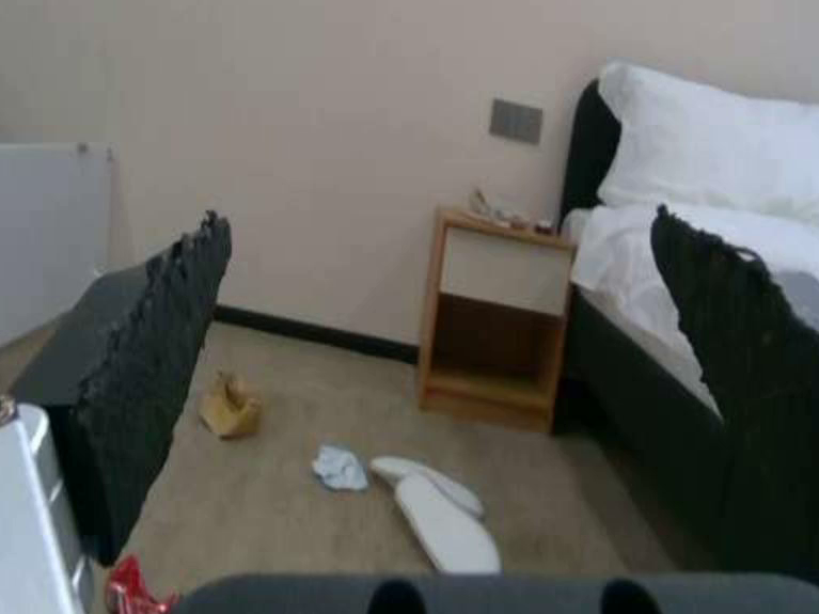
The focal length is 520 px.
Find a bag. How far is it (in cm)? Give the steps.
Pixel: (229, 406)
Edge pixels: (208, 389), (252, 433)
Size in the image = sqrt((252 - 208)**2 + (433 - 389)**2) = 62 px
True size ~ 14.5 cm
Depth = focal length * true size / size in the image = 520 * 14.5 / 62 = 121.6 cm
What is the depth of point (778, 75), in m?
1.712
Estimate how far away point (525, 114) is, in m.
1.746
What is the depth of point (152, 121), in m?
1.717
